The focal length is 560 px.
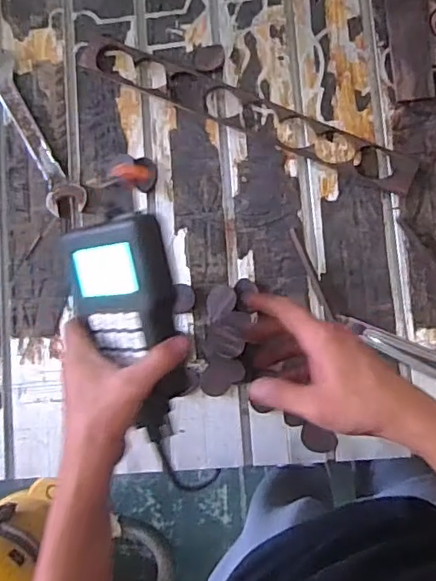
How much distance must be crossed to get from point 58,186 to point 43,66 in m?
0.173

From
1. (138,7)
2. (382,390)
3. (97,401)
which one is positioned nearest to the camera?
(382,390)

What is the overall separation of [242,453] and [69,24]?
61.2cm

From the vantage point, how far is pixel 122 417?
423 millimetres

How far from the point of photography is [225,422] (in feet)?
2.284

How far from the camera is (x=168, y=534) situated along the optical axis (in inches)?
56.23

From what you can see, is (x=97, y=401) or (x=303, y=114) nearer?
(x=97, y=401)

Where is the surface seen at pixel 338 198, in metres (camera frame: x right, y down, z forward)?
(0.153, -0.117, 0.697)

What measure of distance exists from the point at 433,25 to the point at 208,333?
48.4 centimetres

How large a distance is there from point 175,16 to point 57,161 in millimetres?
252

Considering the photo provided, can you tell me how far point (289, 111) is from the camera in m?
0.709

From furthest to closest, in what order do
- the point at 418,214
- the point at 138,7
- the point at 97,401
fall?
the point at 138,7
the point at 418,214
the point at 97,401

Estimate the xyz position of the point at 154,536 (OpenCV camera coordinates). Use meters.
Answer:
(-0.148, 0.579, 1.342)

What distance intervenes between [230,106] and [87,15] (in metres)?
0.235

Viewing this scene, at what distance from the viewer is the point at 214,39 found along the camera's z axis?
2.401ft

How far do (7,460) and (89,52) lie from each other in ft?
1.777

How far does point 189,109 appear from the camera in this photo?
2.389ft

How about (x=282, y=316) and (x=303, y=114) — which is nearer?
(x=282, y=316)

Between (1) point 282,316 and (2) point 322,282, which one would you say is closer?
(1) point 282,316

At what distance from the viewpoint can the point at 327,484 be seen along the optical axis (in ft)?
3.972

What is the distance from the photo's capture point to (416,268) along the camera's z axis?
2.209ft

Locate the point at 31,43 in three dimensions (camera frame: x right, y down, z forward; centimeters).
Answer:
(-25.5, -33.9, 76.0)

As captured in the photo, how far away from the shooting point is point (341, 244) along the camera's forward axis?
0.694 meters
